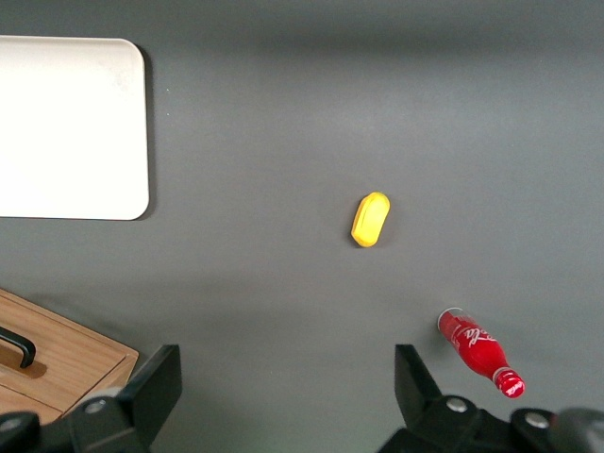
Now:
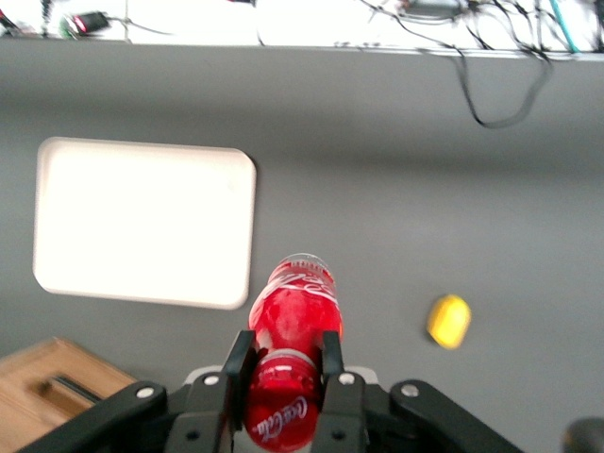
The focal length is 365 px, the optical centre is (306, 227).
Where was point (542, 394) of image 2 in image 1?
[472, 292]
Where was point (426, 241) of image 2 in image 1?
[342, 132]
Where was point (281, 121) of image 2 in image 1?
[171, 2]
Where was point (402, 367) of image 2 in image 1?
[325, 273]
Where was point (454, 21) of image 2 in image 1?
out of view
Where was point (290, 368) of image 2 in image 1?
out of view
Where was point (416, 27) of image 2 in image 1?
out of view
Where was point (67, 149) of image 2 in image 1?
out of view
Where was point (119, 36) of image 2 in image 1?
out of view
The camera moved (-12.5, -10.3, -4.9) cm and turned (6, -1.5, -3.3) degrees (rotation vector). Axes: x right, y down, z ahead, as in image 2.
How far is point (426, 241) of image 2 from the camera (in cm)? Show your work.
In image 1: (342, 132)
Lens distortion: small
Corrected for the turn = (342, 132) rotated by (-6, 1.5, 3.3) degrees = (355, 174)
Shift in x = 355 − 426 = -71 px
Pixels from centre = 355 − 306 = 49 px
Depth = (focal length × move right − pixels from centre × move ahead) ÷ shift = (365 × (-12.5) − 49 × (-4.9)) ÷ (-71) = (-4562.5 − (-240.1)) ÷ (-71) = -4322.4 ÷ (-71) = 60.9 cm
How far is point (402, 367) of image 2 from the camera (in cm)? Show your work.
In image 1: (325, 273)
Lens distortion: small
Corrected for the turn = (325, 273) rotated by (-6, 1.5, 3.3) degrees = (331, 314)
Shift in x = 331 − 402 = -71 px
Pixels from centre = 331 − 306 = 25 px
Depth = (focal length × move right − pixels from centre × move ahead) ÷ shift = (365 × (-12.5) − 25 × (-4.9)) ÷ (-71) = (-4562.5 − (-122.5)) ÷ (-71) = -4440 ÷ (-71) = 62.5 cm
